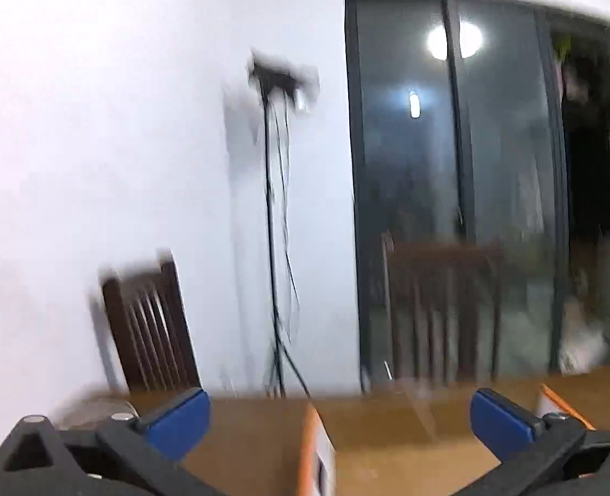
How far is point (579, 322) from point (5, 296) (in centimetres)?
281.0

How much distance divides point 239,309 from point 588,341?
221.2 cm

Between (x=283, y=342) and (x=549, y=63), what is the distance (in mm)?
2160

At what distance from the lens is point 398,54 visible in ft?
6.58

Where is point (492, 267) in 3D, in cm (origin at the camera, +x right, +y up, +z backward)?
(62.6, -5.6, -127.1)

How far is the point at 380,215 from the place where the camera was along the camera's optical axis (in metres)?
2.08

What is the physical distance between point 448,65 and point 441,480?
2124 millimetres

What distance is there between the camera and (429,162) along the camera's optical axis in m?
2.05

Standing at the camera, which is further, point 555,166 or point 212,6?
point 555,166

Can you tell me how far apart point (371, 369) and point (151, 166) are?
1553 mm

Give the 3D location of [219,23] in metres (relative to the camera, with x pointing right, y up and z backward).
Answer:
(-0.428, 1.085, -1.738)

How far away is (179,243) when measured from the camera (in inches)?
52.96

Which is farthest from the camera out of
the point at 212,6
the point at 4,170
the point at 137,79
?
the point at 212,6

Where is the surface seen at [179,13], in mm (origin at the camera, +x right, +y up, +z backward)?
(-468, 855, -1262)

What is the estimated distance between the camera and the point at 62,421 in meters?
0.59

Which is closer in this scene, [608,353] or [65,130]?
[65,130]

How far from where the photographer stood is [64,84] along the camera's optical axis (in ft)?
2.28

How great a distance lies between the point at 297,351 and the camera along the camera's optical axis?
2.01m

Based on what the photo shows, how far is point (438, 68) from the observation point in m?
2.00

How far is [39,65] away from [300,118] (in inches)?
57.10

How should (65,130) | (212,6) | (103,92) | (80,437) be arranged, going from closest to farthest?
1. (80,437)
2. (65,130)
3. (103,92)
4. (212,6)

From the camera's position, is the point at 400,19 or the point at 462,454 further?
the point at 400,19

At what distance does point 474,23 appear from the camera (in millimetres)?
1928
